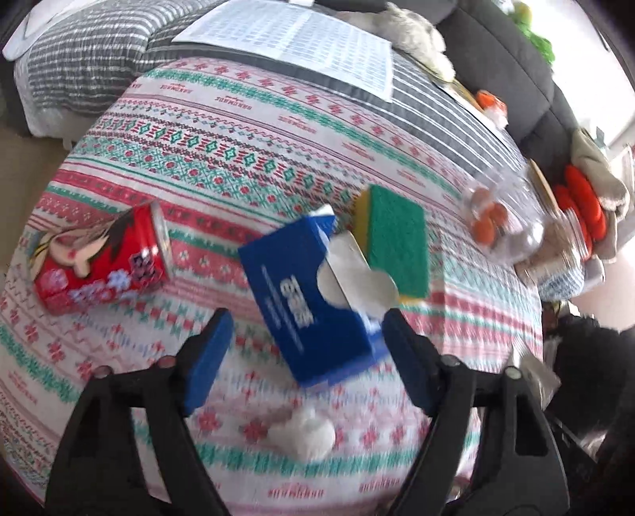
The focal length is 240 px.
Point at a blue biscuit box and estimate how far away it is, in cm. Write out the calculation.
Position in the image: (327, 343)
Edges: (266, 323), (343, 290)
Span in the image = sqrt((343 - 266)**2 + (323 - 290)**2) = 84 px
Real span ~ 4.7 cm
Depth = focal length * real span / span in the image = 240 * 4.7 / 84 = 13.4 cm
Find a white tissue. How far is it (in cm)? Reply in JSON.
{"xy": [307, 438], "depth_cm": 10.6}
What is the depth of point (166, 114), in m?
0.175
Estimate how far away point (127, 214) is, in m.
0.094
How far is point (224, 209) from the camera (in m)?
0.164
